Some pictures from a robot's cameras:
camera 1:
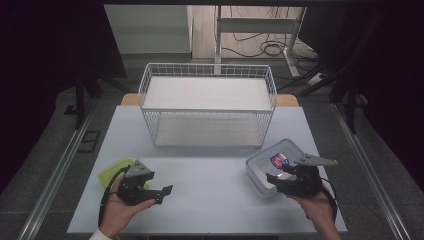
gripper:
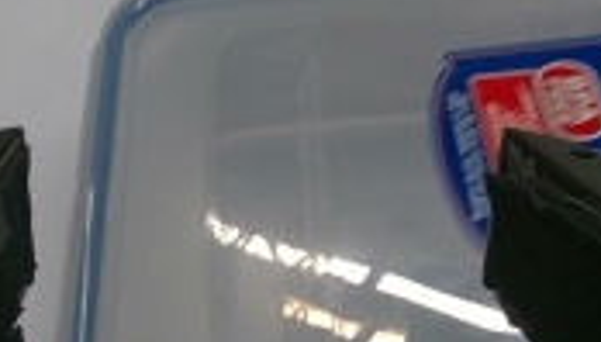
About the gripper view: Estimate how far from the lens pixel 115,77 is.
approximately 17.5 cm
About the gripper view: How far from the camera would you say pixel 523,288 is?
approximately 9.5 cm
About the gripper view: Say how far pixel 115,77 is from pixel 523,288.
approximately 11.2 cm
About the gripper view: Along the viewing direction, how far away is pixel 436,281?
approximately 21.7 cm
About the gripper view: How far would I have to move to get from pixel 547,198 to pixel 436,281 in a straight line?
approximately 12.9 cm
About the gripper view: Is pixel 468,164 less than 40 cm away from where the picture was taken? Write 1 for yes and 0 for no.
1
